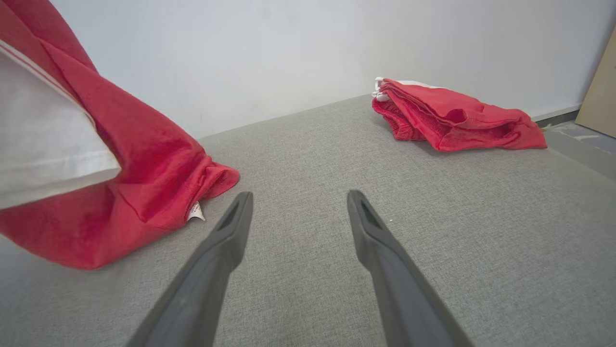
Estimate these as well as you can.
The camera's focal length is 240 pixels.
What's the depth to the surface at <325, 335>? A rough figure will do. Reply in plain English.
The distance between the lens and the surface at <325, 335> is 153mm.
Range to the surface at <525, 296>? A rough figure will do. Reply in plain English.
The depth of the surface at <525, 296> is 147mm.
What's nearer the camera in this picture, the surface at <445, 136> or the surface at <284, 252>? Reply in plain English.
In the depth comparison of the surface at <445, 136> and the surface at <284, 252>, the closer one is the surface at <284, 252>.
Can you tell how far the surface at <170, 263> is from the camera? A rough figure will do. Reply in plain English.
The camera sees the surface at <170, 263> at a depth of 210mm.
